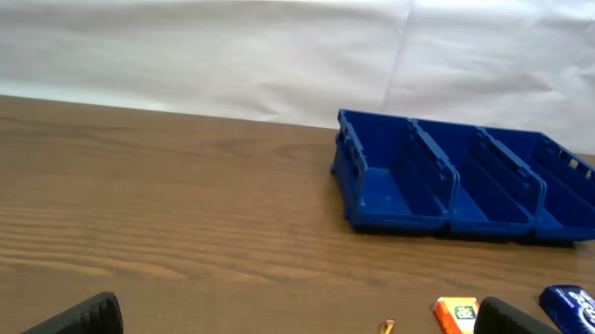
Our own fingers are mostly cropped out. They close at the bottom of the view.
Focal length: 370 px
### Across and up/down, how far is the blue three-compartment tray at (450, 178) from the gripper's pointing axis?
right 144 millimeters and down 87 millimeters

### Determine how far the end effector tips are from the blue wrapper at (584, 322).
327 millimeters

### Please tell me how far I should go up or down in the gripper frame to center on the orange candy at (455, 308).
down 158 millimeters

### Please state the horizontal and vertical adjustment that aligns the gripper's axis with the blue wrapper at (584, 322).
right 233 millimeters and down 162 millimeters

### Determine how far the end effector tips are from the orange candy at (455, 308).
264 millimeters

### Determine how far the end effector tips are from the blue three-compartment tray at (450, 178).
320 millimeters

